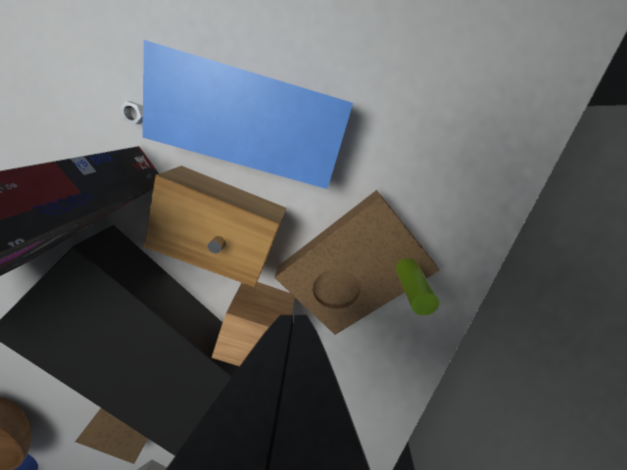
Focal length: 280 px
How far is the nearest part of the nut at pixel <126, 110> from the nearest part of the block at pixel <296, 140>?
around 1.0 centimetres
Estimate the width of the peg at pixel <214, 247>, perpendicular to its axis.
around 0.7 centimetres
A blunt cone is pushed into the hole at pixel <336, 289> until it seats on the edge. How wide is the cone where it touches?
around 2.9 centimetres
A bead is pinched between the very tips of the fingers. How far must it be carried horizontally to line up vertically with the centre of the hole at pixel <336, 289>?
around 2.7 centimetres
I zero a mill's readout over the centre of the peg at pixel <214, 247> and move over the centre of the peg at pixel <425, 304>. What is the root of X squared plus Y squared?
around 10.4 centimetres
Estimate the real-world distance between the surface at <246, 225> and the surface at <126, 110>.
around 8.6 centimetres
